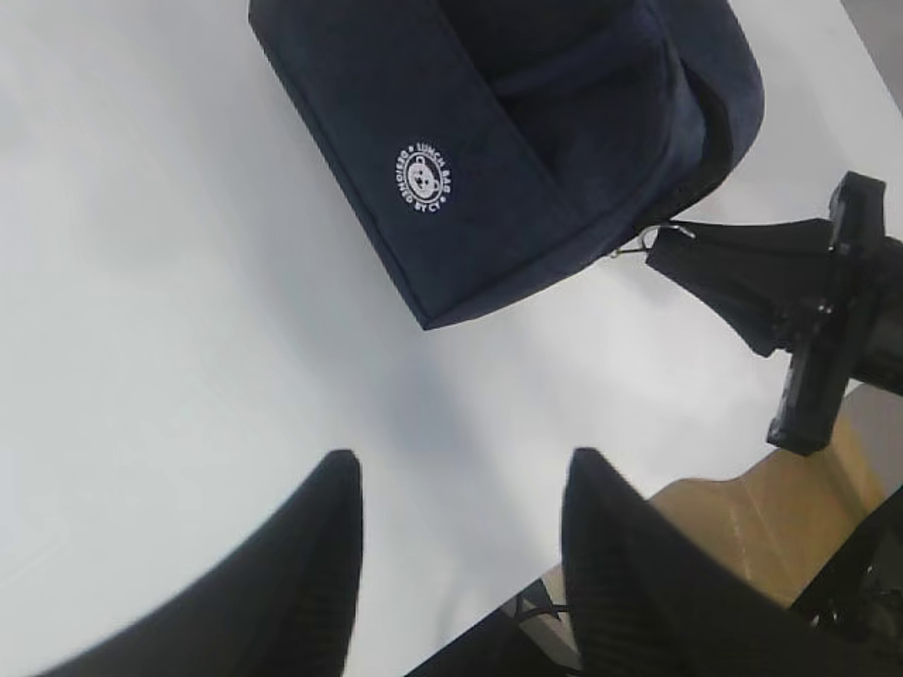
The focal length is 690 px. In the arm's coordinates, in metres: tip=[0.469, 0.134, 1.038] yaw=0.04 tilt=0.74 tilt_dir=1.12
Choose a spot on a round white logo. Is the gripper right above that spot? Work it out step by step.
Round white logo: at (421, 172)
Where the gripper would land: (250, 512)
Offset right in the image ~ 0.065 m
Offset up in the image ~ 0.176 m
Image right, in the arm's axes = (cos(yaw), sin(yaw)) = (cos(0.04), sin(0.04)) = (0.999, 0.040)
Image up, in the arm's axes = (-sin(yaw), cos(yaw)) = (-0.040, 0.999)
Move = offset right * image right + offset up * image up = 0.065 * (0.999, 0.040) + 0.176 * (-0.040, 0.999) = (0.058, 0.178) m
Target = tip + move = (0.469, 0.134) + (0.058, 0.178) = (0.527, 0.312) m
Length of the move = sqrt(0.058**2 + 0.178**2) = 0.187 m
Lined up (within 0.02 m)? 0.187 >= 0.02, so no
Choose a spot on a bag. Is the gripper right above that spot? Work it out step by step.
Bag: at (502, 140)
Where the gripper would land: (250, 512)
Offset right in the image ~ 0.088 m
Offset up in the image ~ 0.174 m
Image right, in the arm's axes = (cos(yaw), sin(yaw)) = (cos(0.04), sin(0.04)) = (0.999, 0.040)
Image up, in the arm's axes = (-sin(yaw), cos(yaw)) = (-0.040, 0.999)
Move = offset right * image right + offset up * image up = 0.088 * (0.999, 0.040) + 0.174 * (-0.040, 0.999) = (0.081, 0.177) m
Target = tip + move = (0.469, 0.134) + (0.081, 0.177) = (0.550, 0.311) m
Length of the move = sqrt(0.081**2 + 0.177**2) = 0.195 m
Lined up (within 0.02 m)? 0.195 >= 0.02, so no
